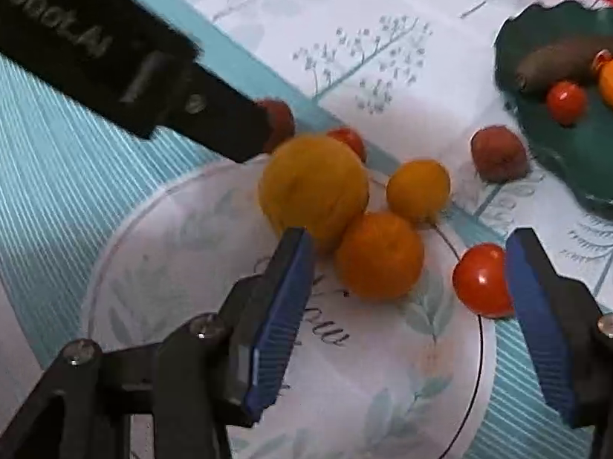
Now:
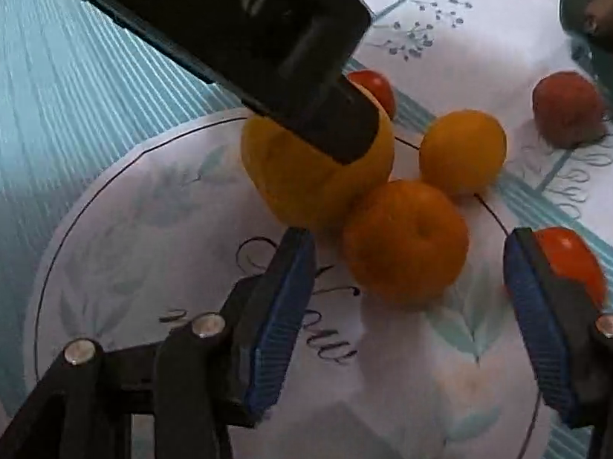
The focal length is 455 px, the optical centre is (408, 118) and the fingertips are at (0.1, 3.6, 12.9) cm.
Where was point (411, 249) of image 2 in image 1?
[383, 259]
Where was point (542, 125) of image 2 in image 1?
[478, 166]
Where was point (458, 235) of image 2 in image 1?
[417, 249]
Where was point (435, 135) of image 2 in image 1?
[398, 177]
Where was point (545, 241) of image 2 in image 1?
[479, 252]
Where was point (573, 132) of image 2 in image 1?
[503, 170]
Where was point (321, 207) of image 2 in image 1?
[323, 233]
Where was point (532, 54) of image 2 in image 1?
[473, 106]
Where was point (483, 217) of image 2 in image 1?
[434, 236]
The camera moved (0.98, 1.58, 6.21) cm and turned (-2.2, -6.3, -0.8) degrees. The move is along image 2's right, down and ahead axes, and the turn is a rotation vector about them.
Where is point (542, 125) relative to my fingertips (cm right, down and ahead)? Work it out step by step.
Same point in image 1: (478, 166)
Lens distortion: small
Corrected for the turn = (478, 166) rotated by (2.2, 6.3, 0.8) degrees = (529, 151)
Shift in y = 151 - 125 = 26 px
Pixels from centre = 151 - 118 = 33 px
Depth = (focal length * move down - pixels from centre * move ahead) / shift = (455 * 1.58 - 33 * 6.21) / 26 = (718.9 - 204.93) / 26 = 513.97 / 26 = 19.8 cm
Right of the camera: about 6.0 cm
Down from the camera: about 0.3 cm
Offset = (right, down, depth) - fingertips = (6.0, 0.3, 19.8) - (0.1, 3.6, 12.9) = (5.9, -3.3, 6.9) cm
If I closed now, would that point be between the fingertips? no
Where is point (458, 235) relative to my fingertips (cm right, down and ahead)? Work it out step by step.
Same point in image 1: (417, 249)
Lens distortion: small
Corrected for the turn = (417, 249) rotated by (2.2, 6.3, 0.8) degrees = (465, 232)
Shift in x = 465 - 458 = 7 px, too small to triangulate
Depth: about 13.7 cm
Right of the camera = (x - centre x) * depth / focal length = (458 - 408) * 13.7 / 455 = 1.5 cm
Down from the camera = (y - centre y) * depth / focal length = (235 - 118) * 13.7 / 455 = 3.5 cm
Offset = (right, down, depth) - fingertips = (1.5, 3.5, 13.7) - (0.1, 3.6, 12.9) = (1.4, -0.1, 0.8) cm
If I closed now, would that point be between the fingertips? maybe
